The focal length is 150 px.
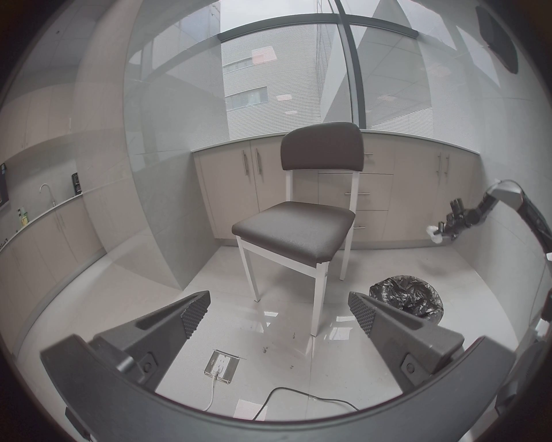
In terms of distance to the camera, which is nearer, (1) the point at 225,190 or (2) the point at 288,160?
(2) the point at 288,160

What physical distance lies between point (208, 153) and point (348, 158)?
0.809 m

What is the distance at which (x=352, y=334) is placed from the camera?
0.495m

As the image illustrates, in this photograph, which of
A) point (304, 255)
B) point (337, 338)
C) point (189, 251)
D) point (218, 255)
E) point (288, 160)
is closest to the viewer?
point (304, 255)

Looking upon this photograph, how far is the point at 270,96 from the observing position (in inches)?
42.14

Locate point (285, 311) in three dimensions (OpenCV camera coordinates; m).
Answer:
(0.044, 0.435, 0.654)

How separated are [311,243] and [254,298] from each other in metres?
0.516

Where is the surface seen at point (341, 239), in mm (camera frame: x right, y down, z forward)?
(187, 53, 405)

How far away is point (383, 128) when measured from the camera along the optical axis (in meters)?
0.939

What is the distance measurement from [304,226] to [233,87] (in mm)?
1501

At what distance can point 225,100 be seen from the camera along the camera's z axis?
1.145 meters

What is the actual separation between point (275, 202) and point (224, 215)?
389 millimetres

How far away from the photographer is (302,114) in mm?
1094

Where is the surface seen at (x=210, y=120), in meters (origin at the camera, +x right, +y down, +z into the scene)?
(-0.528, -0.802, 0.987)

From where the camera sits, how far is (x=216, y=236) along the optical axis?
1137 millimetres

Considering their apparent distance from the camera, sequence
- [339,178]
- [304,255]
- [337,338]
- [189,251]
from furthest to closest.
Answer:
1. [189,251]
2. [339,178]
3. [337,338]
4. [304,255]

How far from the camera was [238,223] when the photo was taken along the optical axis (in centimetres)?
53.9

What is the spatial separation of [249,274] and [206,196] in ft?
2.157

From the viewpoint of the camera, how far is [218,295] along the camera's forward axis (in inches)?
30.00

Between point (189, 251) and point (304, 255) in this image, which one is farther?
point (189, 251)

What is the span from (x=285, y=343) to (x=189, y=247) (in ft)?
2.542

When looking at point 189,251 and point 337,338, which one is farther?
point 189,251

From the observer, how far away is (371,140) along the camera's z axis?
2.127 ft
